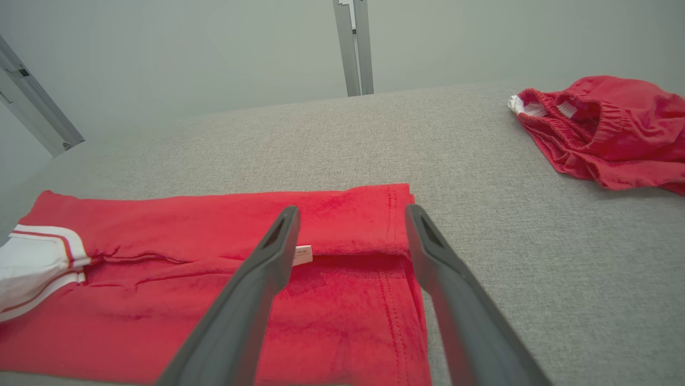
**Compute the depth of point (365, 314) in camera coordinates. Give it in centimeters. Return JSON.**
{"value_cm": 16.4}

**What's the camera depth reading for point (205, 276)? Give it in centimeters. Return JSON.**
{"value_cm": 19.9}

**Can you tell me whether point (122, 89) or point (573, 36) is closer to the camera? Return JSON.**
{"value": "point (573, 36)"}

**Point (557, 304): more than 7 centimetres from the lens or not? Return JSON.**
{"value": true}

